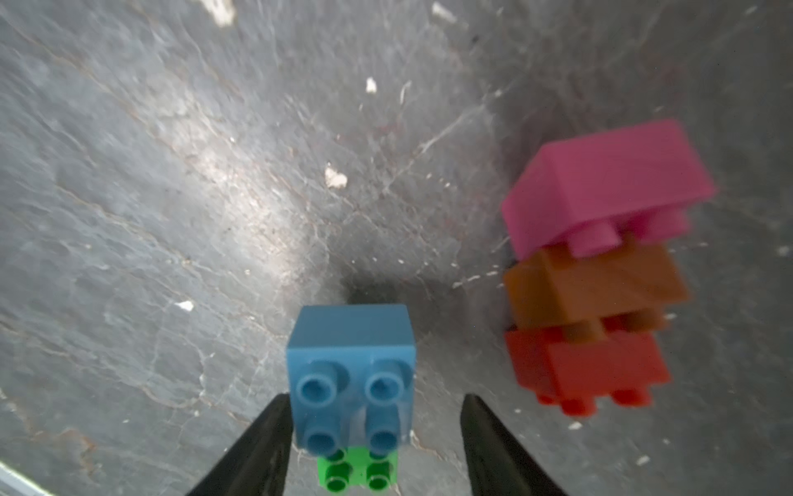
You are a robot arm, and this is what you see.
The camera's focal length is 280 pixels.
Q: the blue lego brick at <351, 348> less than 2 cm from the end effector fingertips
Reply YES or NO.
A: NO.
